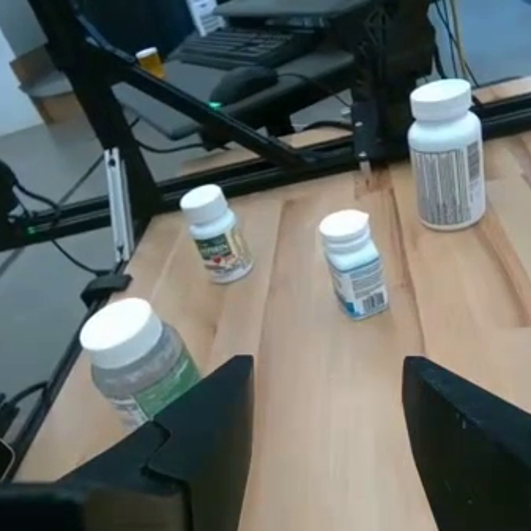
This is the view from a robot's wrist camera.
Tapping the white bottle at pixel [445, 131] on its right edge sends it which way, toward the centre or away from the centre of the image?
Toward the centre.
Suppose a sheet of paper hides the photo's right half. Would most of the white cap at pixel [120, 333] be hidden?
No.
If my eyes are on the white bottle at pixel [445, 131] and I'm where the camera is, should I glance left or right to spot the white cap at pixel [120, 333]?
Left.
